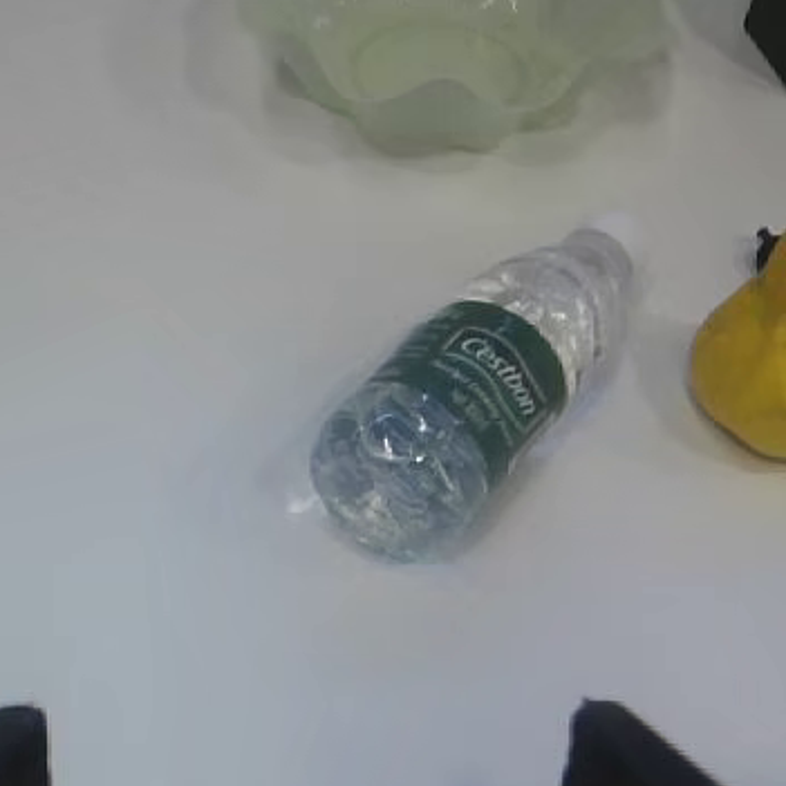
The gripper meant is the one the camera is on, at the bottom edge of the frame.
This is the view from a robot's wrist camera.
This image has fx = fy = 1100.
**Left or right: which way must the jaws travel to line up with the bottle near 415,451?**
Right.

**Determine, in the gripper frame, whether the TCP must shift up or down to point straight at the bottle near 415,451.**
Down.

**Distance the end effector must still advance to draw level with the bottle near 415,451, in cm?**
24.3 cm.

